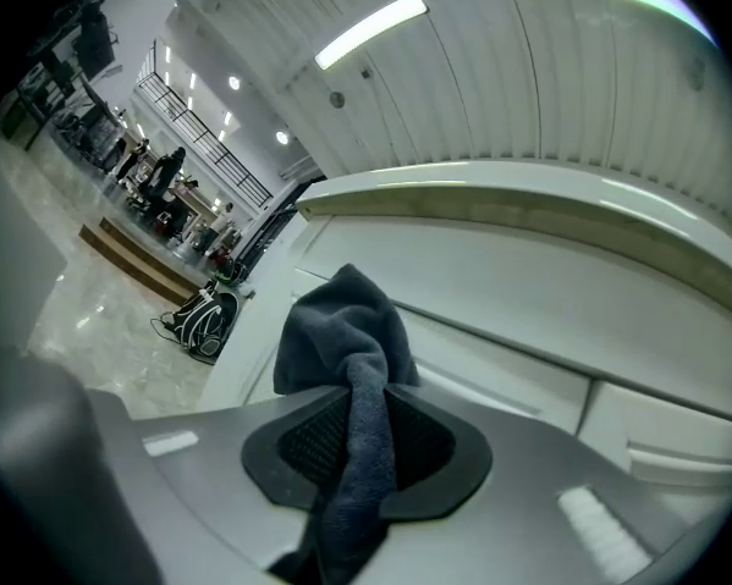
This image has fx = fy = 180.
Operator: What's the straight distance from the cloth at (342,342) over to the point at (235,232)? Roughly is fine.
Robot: 679 cm
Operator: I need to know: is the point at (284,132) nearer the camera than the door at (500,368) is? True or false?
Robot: false
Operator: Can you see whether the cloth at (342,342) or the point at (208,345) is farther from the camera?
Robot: the point at (208,345)
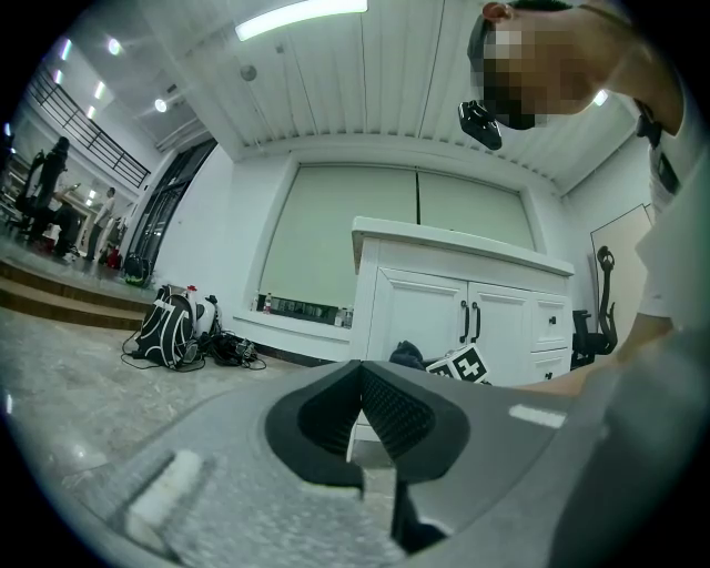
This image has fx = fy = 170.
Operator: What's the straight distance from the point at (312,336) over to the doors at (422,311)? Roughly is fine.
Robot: 121 cm
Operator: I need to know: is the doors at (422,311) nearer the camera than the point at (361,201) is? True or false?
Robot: true
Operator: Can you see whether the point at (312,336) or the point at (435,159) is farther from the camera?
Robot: the point at (435,159)
